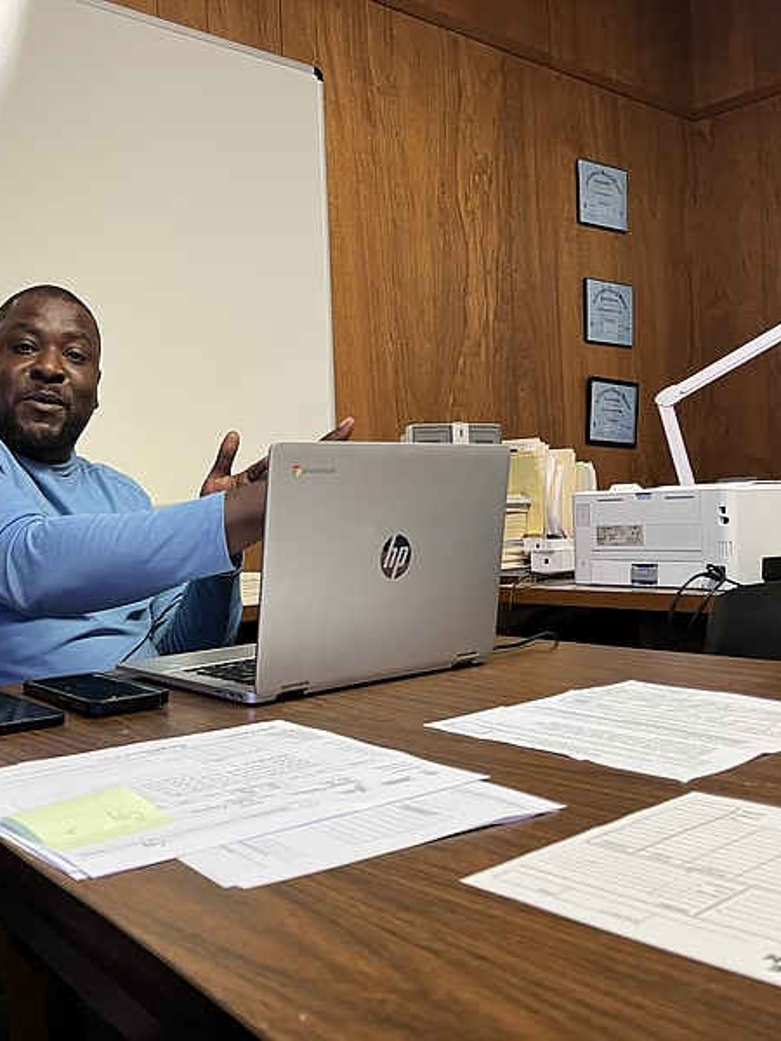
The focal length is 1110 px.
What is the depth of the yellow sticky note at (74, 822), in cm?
71.3
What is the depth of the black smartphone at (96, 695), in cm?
110.9
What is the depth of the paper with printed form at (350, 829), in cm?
67.9
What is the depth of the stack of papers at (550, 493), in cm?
312.9
